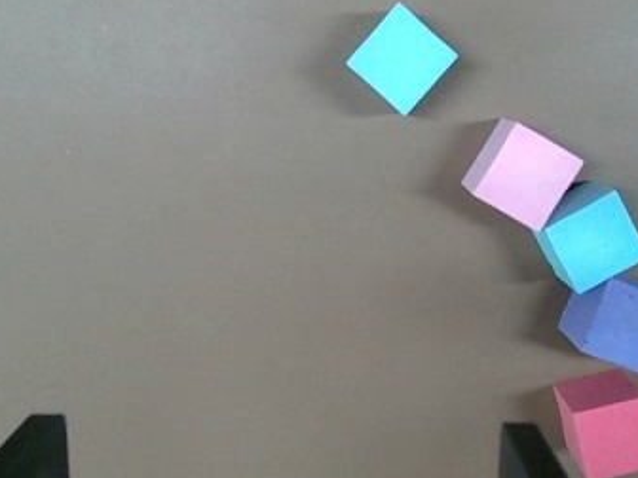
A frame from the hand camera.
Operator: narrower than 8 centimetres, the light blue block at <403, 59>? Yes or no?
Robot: Yes.
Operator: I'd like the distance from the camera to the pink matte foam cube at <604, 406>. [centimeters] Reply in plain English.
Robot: The pink matte foam cube at <604, 406> lies at roughly 57.2 centimetres from the camera.
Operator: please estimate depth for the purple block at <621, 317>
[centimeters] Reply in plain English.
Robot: From where the picture was taken, the purple block at <621, 317> is about 56.0 centimetres away.
